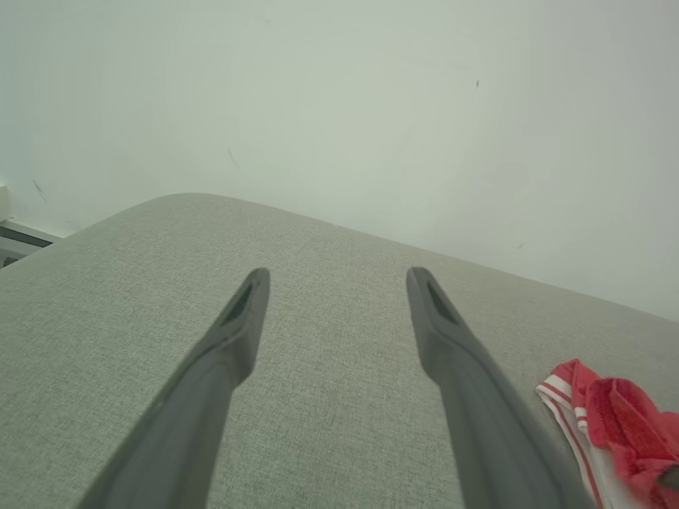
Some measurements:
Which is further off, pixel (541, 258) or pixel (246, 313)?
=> pixel (541, 258)
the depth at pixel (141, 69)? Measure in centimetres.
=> 60.8
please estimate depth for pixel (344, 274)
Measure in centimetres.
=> 36.4
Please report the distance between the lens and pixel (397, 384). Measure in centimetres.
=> 25.0
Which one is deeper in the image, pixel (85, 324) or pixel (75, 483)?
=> pixel (85, 324)
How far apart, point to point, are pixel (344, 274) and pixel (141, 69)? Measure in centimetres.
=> 56.3
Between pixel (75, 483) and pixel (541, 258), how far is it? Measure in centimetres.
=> 71.8
